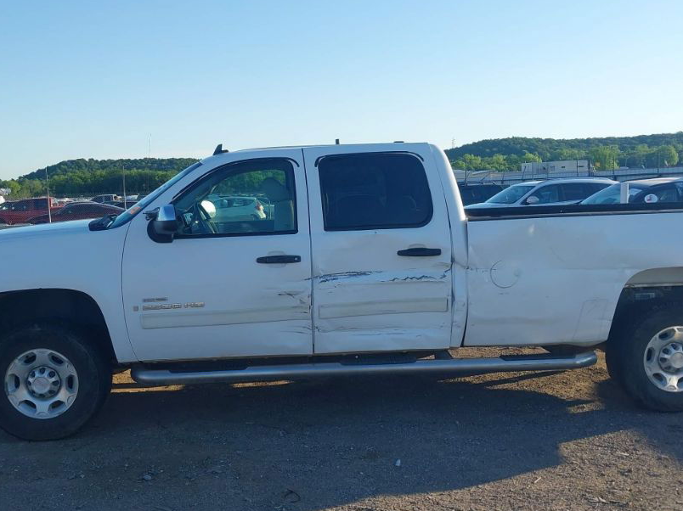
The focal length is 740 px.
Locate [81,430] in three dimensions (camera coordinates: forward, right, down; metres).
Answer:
(5.34, -1.91, 1.28)

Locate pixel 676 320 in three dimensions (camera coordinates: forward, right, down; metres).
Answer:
(5.66, 2.51, 0.49)

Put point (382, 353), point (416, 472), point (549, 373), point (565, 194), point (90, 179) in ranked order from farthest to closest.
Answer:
point (90, 179)
point (565, 194)
point (549, 373)
point (382, 353)
point (416, 472)

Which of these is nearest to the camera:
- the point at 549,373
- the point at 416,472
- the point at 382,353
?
the point at 416,472

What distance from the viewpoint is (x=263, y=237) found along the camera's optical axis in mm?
5279

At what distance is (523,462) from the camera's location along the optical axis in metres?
4.82

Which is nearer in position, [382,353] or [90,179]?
[382,353]

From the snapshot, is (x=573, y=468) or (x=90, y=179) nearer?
(x=573, y=468)

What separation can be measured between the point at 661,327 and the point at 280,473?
3062mm

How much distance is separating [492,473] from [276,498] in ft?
4.47

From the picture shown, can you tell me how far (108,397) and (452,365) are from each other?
2901mm

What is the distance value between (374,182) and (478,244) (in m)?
0.89

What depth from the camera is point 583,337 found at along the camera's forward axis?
18.5 ft

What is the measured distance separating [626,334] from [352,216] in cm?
227

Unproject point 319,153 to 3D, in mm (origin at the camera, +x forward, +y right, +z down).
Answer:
(5541, -163, -766)

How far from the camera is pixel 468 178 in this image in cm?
3096

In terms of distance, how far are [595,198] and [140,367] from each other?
454 inches

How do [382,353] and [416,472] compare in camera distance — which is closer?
[416,472]

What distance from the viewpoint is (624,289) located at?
227 inches

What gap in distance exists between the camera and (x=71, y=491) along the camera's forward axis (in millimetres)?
4438

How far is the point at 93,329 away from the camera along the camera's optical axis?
5.51m

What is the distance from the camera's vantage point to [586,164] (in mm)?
34628

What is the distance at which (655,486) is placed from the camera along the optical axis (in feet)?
14.6
